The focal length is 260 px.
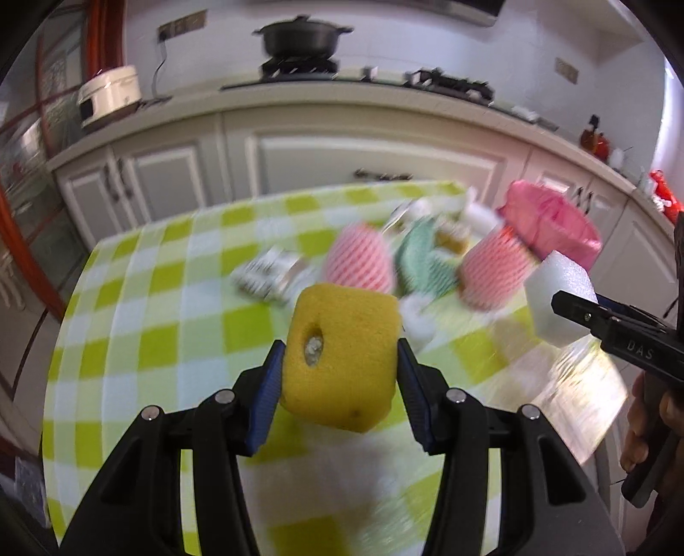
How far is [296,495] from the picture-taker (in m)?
0.155

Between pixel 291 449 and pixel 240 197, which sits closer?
pixel 291 449

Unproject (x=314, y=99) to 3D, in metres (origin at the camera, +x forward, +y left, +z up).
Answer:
(0.421, 0.050, 0.350)

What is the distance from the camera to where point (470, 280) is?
0.933ft

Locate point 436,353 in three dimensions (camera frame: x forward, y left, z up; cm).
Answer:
(25.1, -9.8, -7.5)

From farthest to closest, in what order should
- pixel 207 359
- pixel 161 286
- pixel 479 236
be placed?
1. pixel 479 236
2. pixel 161 286
3. pixel 207 359

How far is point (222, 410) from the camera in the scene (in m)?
0.064

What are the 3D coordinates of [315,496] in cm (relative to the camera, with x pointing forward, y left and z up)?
(15.6, 2.0, -17.0)

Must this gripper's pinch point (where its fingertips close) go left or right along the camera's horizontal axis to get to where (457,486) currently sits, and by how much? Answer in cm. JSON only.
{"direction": "right", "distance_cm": 2.5}

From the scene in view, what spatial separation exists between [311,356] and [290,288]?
0.162m

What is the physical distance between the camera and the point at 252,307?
0.284 metres

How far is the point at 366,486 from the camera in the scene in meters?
0.163

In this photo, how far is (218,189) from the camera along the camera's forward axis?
59.2 centimetres

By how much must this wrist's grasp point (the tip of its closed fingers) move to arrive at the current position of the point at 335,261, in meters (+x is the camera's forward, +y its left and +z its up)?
(0.127, 0.004, 0.053)

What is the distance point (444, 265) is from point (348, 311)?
0.860 ft

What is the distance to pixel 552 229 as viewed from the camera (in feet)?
1.107

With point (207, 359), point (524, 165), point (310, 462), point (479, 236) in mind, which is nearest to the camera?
point (310, 462)

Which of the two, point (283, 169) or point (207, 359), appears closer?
point (207, 359)

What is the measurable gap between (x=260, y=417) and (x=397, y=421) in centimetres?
17.3

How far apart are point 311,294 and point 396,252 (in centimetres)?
19.6

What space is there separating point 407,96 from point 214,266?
0.459 m

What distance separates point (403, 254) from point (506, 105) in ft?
3.772

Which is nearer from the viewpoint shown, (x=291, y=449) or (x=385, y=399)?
(x=385, y=399)

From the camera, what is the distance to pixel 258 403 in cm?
7.1

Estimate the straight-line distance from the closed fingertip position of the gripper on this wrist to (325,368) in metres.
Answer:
0.024

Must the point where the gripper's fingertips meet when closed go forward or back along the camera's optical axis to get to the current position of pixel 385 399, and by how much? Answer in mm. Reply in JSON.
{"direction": "back", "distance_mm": 29}

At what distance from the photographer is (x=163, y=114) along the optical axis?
0.403 meters
